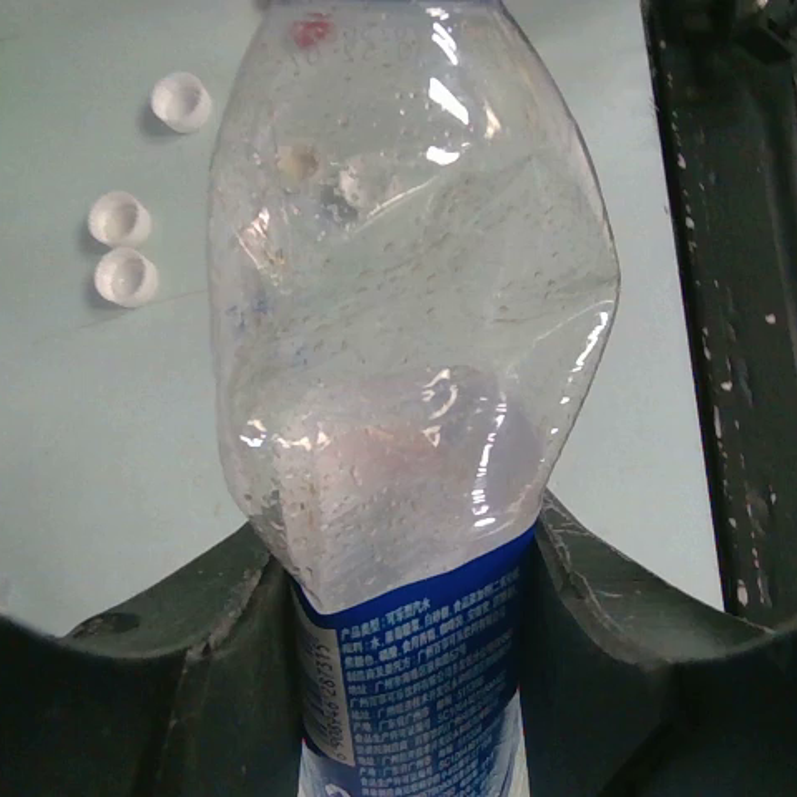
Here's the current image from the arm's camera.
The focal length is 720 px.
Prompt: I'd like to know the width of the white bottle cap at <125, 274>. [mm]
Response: From the image, the width of the white bottle cap at <125, 274> is estimated at 36 mm.

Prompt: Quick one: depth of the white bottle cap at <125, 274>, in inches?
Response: In this image, the depth of the white bottle cap at <125, 274> is roughly 15.7 in.

